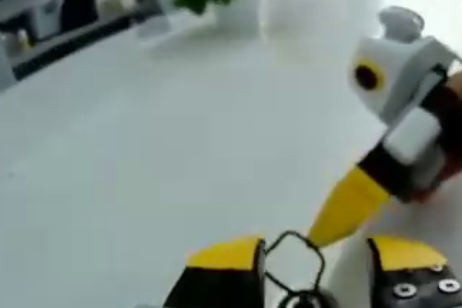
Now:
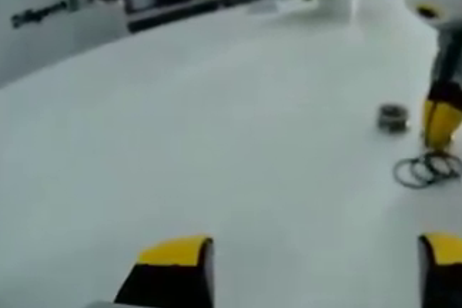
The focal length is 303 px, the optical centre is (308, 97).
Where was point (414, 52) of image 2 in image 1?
[344, 87]
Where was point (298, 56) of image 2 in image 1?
[166, 121]
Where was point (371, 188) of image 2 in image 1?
out of view
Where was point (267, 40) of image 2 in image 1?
[137, 88]
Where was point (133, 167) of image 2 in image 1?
out of view
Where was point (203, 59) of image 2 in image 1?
[52, 135]
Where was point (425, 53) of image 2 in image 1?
hidden
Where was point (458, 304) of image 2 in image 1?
on the gripper
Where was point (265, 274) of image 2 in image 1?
out of view
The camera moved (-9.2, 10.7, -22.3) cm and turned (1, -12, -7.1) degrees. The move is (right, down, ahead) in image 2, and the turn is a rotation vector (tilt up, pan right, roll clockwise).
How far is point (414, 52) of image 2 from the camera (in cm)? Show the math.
Match in image 1: (344, 87)
Lens distortion: too large to triangulate
Depth ≈ 64.4 cm
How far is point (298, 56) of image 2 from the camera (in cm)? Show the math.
Match in image 1: (166, 121)
Lens distortion: too large to triangulate
Depth ≈ 63.3 cm
